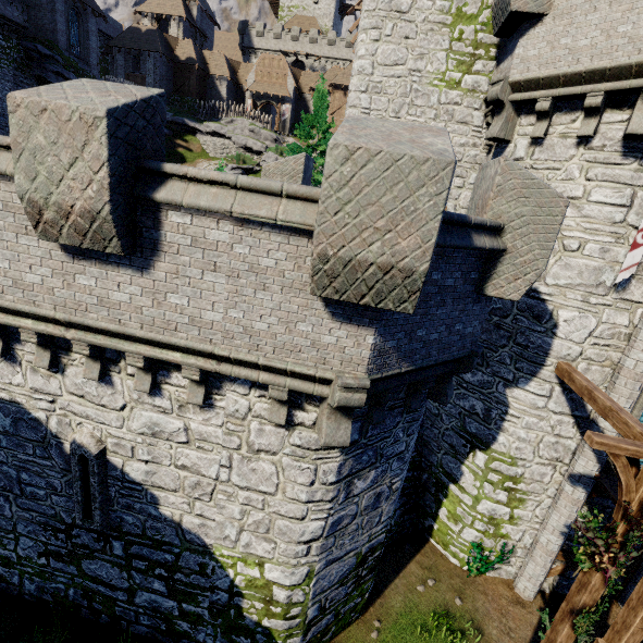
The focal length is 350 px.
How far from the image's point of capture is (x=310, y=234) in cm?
466

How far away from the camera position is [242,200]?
4.59 metres

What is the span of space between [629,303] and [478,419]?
4.94 metres

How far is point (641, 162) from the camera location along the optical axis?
297 inches

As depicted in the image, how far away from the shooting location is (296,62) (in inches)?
2280

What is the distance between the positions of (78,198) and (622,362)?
11.7 metres

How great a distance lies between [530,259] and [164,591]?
10505 mm

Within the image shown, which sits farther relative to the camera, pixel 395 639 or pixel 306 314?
pixel 395 639

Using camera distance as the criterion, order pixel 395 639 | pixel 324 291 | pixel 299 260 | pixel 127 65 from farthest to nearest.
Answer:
1. pixel 127 65
2. pixel 395 639
3. pixel 299 260
4. pixel 324 291

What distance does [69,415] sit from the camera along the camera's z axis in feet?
22.8

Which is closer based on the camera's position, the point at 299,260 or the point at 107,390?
the point at 299,260

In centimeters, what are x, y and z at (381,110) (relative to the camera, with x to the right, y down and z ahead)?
(190, -672, 1090)

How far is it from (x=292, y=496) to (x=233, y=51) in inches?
3166

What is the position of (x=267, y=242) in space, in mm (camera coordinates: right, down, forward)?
(-750, -1103, 4763)

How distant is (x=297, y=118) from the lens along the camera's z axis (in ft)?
160

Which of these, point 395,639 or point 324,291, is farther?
point 395,639

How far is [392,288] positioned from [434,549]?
1212 centimetres

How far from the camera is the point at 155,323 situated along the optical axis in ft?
17.8

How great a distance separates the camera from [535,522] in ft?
35.6

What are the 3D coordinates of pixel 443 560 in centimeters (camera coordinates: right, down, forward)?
(414, 811, 1207)

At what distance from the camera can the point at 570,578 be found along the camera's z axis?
36.6ft

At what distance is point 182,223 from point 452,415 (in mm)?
10165

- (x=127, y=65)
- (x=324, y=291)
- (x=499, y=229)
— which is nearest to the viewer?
(x=324, y=291)
